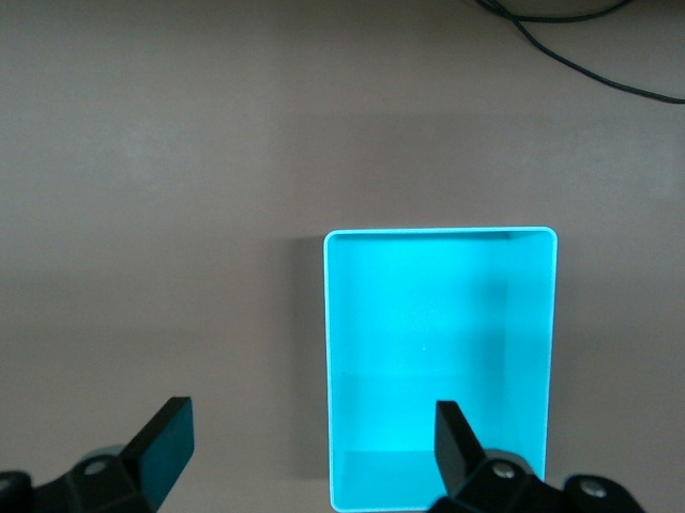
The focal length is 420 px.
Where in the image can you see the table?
(314, 422)

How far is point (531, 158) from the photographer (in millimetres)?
516

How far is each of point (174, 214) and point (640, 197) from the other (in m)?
0.592

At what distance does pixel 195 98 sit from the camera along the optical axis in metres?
0.508

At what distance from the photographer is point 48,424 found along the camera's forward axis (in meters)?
0.557

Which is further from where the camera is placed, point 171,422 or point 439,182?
point 439,182

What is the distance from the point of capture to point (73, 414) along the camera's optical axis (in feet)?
1.821

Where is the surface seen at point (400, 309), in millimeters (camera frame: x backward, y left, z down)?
(-535, -72, 66)

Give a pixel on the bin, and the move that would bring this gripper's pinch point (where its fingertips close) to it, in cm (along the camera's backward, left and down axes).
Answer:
(427, 322), offset (-37.3, -11.8, 2.3)

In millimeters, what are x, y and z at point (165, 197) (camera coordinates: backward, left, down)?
(-521, 227, -77)

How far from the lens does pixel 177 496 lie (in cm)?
56.9

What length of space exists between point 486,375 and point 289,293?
0.922 ft

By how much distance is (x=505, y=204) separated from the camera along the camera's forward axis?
20.57 inches

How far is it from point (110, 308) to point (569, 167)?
0.616 m

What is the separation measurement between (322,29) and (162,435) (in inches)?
19.70

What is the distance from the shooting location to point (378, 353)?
0.542 m

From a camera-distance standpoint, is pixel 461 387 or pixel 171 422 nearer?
pixel 171 422

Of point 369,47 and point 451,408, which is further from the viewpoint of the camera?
point 369,47

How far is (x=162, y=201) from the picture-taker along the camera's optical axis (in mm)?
522
